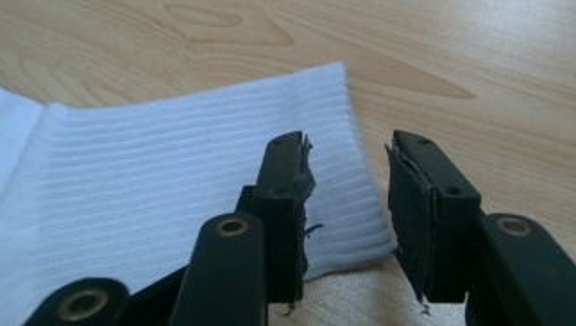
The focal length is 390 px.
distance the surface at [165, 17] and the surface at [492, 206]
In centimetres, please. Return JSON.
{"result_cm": 14.9}
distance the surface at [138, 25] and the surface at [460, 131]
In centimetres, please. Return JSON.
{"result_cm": 13.8}
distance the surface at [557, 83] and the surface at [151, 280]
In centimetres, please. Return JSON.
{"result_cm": 15.4}
